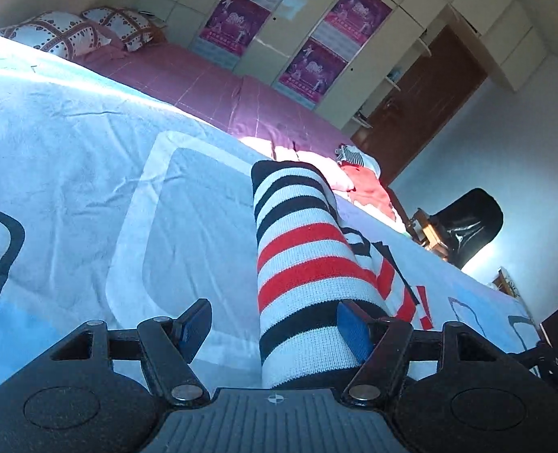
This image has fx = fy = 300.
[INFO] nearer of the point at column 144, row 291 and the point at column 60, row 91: point at column 144, row 291
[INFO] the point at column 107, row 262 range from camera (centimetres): 16.8
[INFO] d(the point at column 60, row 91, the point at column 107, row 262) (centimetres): 22.9
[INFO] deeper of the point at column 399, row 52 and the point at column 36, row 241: point at column 399, row 52
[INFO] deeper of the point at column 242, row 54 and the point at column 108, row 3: point at column 242, row 54
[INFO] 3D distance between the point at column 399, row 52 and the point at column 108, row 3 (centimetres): 220.6
